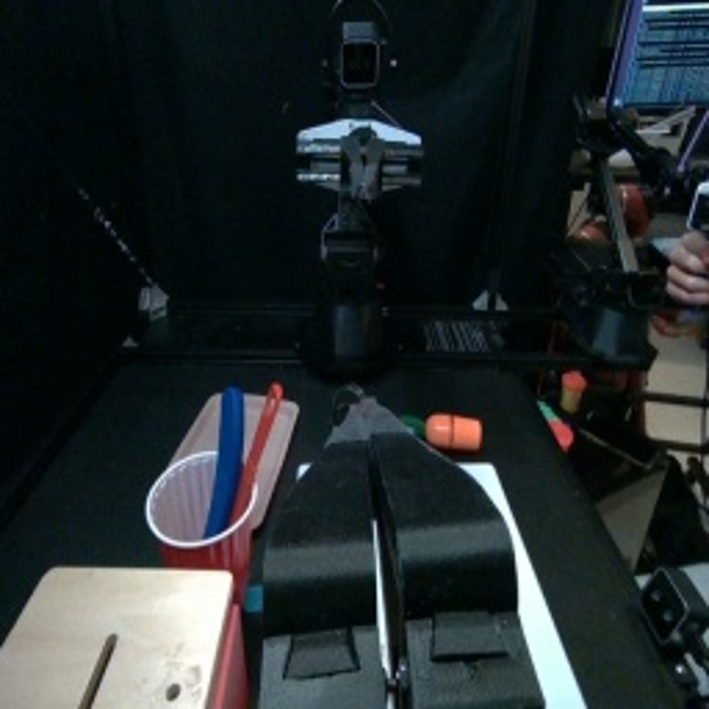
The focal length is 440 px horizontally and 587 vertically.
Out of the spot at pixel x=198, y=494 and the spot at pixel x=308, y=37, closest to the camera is the spot at pixel x=198, y=494.
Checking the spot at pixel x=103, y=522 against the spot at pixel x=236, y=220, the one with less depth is the spot at pixel x=103, y=522.
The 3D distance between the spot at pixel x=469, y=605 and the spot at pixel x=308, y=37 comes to 93.7 centimetres.
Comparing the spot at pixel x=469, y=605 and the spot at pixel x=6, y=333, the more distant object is the spot at pixel x=6, y=333.
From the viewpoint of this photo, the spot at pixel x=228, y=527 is 41.9 centimetres away.
